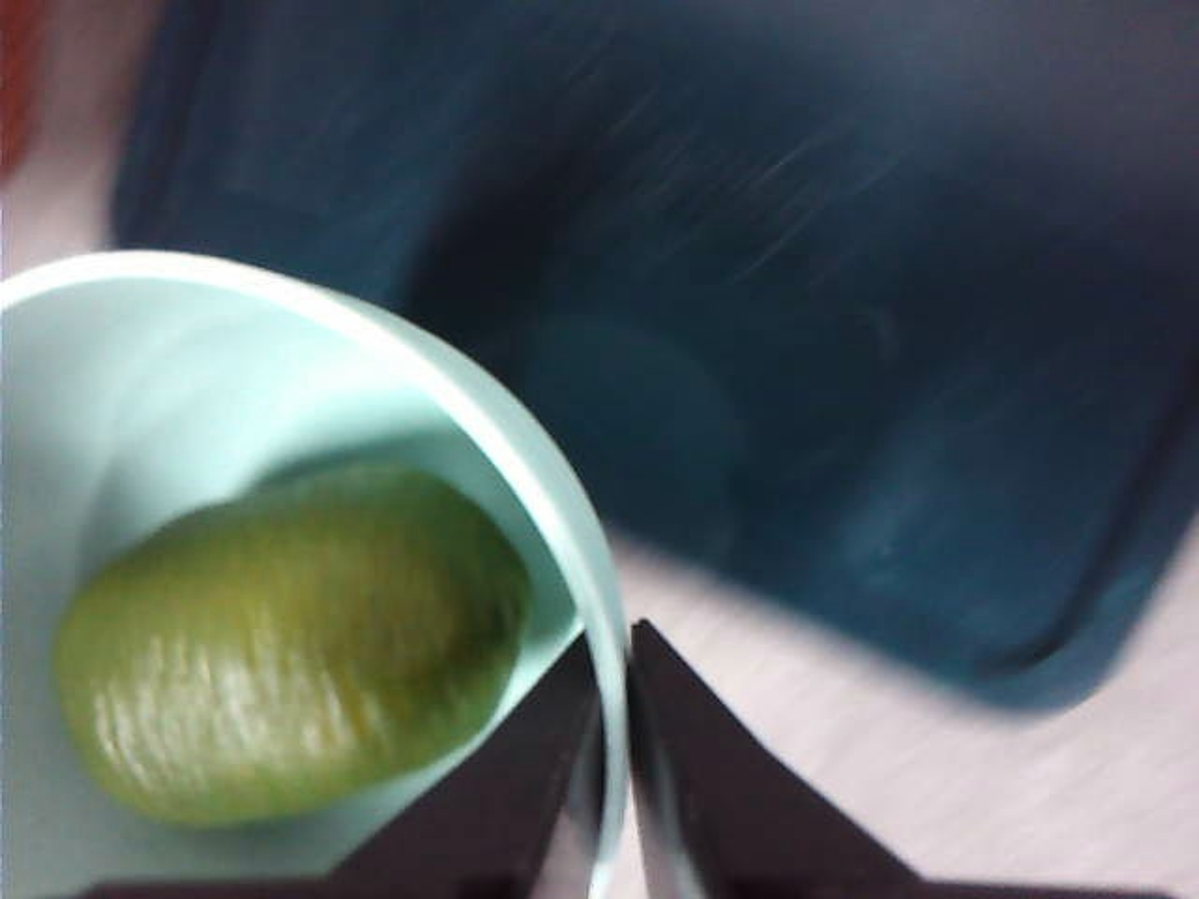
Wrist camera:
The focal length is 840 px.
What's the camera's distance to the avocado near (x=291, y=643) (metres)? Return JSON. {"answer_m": 0.110}
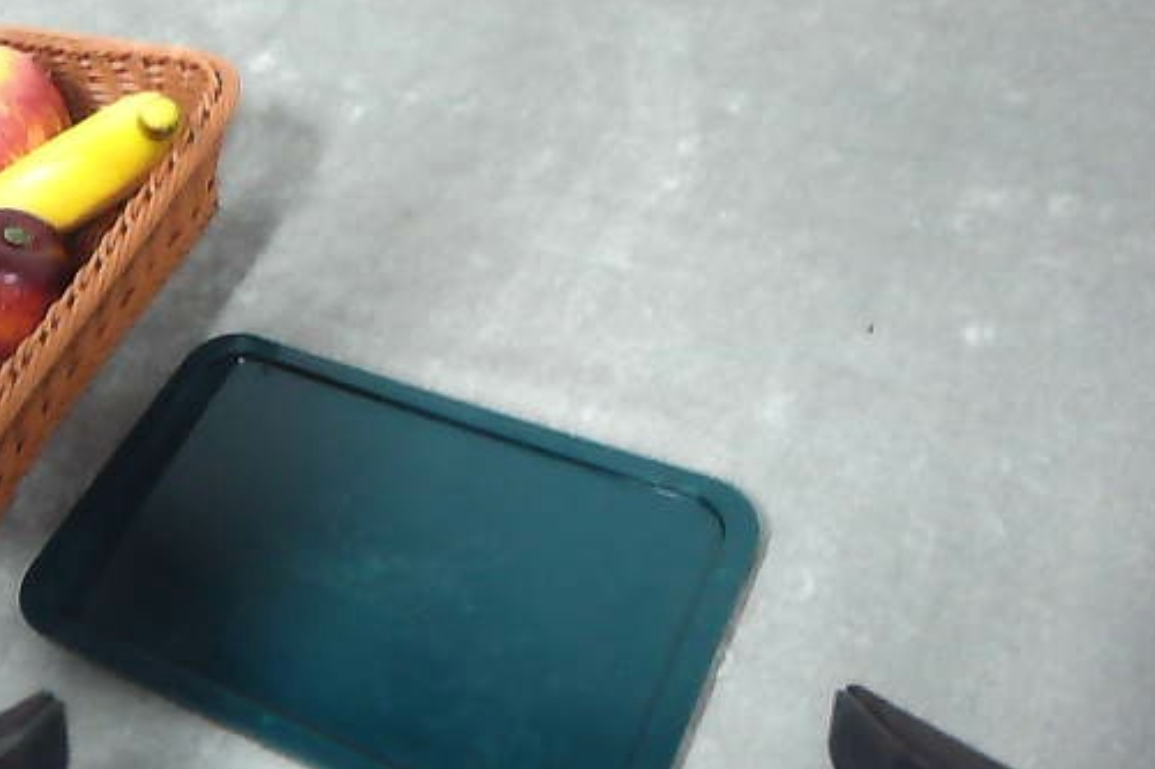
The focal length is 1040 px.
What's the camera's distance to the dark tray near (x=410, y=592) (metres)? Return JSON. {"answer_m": 0.404}
